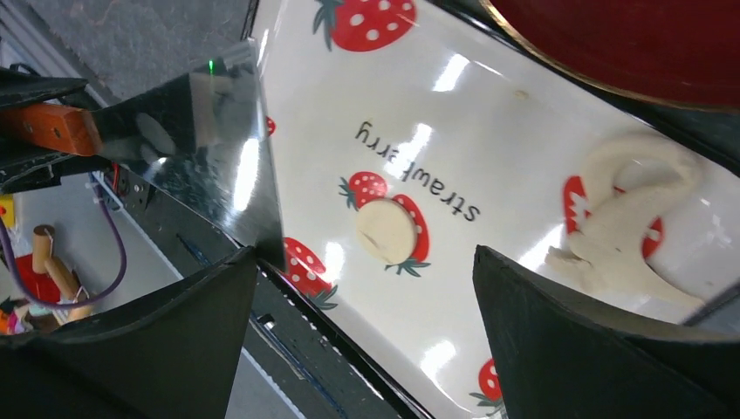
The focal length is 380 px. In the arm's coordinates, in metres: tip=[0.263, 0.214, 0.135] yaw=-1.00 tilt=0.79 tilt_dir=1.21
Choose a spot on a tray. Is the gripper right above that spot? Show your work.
Tray: pixel (433, 117)
Spot straight below the gripper: (464, 191)
Gap right in the image ≈ -0.024 m
Gap up in the image ≈ 0.048 m
Image right, in the arm's axes = (cos(yaw), sin(yaw)) = (cos(-1.00), sin(-1.00)) = (0.540, -0.841)
Image up, in the arm's axes = (-sin(yaw), cos(yaw)) = (0.841, 0.540)
Move = gap right · image right + gap up · image up = -0.024 · (0.540, -0.841) + 0.048 · (0.841, 0.540) = (0.027, 0.046) m
Goal = tip + move = (0.263, 0.214) + (0.027, 0.046) = (0.290, 0.260) m
Length of the move = √(0.027² + 0.046²) = 0.053 m
Lined up (within 0.02 m)? 0.053 ≥ 0.02, so no
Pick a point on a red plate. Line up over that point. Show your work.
Red plate: pixel (654, 50)
Spot straight below the gripper: (464, 191)
Gap right in the image ≈ 0.091 m
Gap up in the image ≈ 0.082 m
Image right, in the arm's axes = (cos(yaw), sin(yaw)) = (cos(-1.00), sin(-1.00)) = (0.540, -0.841)
Image up, in the arm's axes = (-sin(yaw), cos(yaw)) = (0.841, 0.540)
Move = gap right · image right + gap up · image up = 0.091 · (0.540, -0.841) + 0.082 · (0.841, 0.540) = (0.118, -0.032) m
Goal = tip + move = (0.263, 0.214) + (0.118, -0.032) = (0.381, 0.182) m
Length of the move = √(0.118² + (-0.032)²) = 0.122 m
Lined up before the move (within 0.02 m)? 0.122 ≥ 0.02, so no
